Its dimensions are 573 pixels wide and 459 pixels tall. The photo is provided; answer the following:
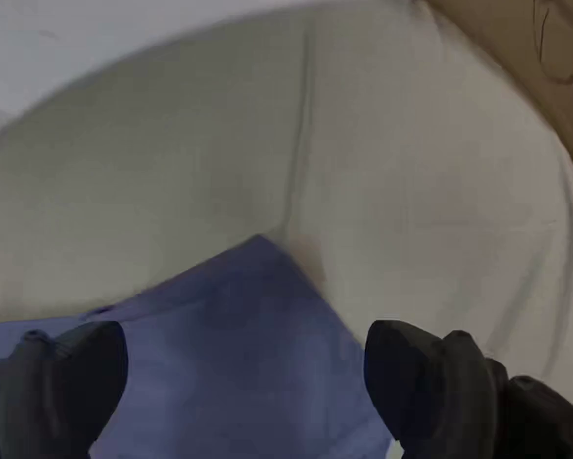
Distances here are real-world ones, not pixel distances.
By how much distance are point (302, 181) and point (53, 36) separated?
76.4cm

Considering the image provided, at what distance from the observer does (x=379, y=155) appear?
9.63 inches

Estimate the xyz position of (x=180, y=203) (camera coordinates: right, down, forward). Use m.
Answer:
(-0.102, -0.025, 0.254)

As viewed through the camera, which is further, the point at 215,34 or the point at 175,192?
the point at 215,34

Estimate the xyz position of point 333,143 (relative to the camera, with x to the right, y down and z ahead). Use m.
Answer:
(0.047, -0.081, 0.258)

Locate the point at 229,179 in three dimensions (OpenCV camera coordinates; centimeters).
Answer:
(-5.4, -4.7, 25.8)

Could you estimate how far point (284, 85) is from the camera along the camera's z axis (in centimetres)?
31.3

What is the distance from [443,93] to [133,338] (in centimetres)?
40.4

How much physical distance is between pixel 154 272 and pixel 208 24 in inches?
21.00

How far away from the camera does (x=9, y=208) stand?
0.32 metres

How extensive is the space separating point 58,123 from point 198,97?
35.1 centimetres

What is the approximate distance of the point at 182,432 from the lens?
15.7 centimetres

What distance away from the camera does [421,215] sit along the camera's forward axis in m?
0.21

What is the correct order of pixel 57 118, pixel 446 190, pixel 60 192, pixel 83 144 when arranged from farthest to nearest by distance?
pixel 57 118
pixel 83 144
pixel 60 192
pixel 446 190

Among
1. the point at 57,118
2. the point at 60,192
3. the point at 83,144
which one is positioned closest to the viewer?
the point at 60,192

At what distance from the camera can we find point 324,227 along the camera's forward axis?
0.22m

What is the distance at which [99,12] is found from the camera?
1.340 ft

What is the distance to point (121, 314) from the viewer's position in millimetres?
207

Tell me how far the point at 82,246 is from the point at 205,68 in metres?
0.31

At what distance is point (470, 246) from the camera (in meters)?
0.20

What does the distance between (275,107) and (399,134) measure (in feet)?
0.46

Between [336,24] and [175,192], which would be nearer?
[175,192]
